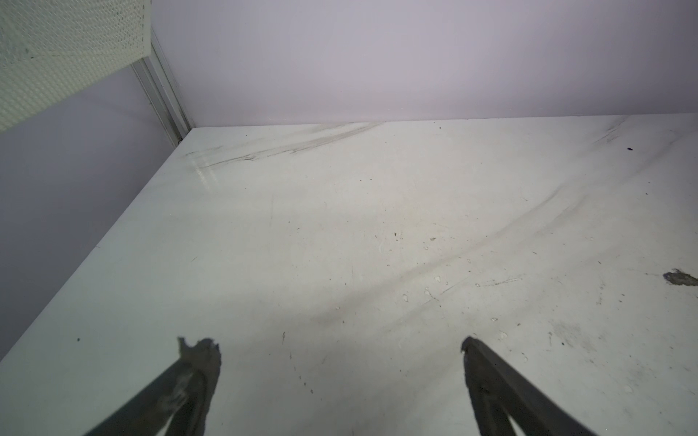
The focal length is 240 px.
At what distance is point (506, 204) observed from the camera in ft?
0.845

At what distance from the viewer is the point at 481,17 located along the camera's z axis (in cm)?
32.7

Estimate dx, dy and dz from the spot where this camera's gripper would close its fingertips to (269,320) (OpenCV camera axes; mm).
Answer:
(-57, 25, 91)

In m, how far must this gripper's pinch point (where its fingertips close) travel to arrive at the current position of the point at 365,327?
0.090

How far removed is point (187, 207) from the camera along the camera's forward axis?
10.74 inches

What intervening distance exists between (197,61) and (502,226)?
17.19 inches

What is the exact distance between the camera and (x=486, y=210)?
0.252 metres

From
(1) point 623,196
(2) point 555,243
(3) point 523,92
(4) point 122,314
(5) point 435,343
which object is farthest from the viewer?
(3) point 523,92

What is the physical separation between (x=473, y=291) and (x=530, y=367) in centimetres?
5.4

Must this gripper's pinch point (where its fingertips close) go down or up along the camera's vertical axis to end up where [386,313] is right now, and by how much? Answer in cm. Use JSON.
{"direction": "down", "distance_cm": 1.9}

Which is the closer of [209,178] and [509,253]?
[509,253]

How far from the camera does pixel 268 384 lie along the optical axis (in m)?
0.158

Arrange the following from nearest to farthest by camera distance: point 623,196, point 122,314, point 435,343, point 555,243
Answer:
1. point 435,343
2. point 122,314
3. point 555,243
4. point 623,196

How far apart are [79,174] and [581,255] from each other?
47.8 cm

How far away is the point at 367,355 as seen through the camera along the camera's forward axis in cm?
16.7

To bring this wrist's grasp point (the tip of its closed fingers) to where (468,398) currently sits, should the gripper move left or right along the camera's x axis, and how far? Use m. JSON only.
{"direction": "right", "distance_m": 0.076}

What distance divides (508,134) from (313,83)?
0.965ft

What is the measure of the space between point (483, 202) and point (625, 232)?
122mm

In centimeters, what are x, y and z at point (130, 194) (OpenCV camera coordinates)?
(-26.0, -2.3, 29.9)

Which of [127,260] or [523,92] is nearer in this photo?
[127,260]

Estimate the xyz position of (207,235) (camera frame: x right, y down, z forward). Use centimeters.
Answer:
(-13.5, 2.0, 24.4)

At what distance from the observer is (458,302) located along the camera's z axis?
18.9 centimetres

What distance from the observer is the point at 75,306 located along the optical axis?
7.85 inches

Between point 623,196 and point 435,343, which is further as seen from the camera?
point 623,196

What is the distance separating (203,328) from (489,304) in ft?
0.710

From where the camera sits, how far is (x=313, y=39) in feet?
1.098

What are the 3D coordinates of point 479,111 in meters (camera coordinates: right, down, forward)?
(0.227, -0.162, 0.410)
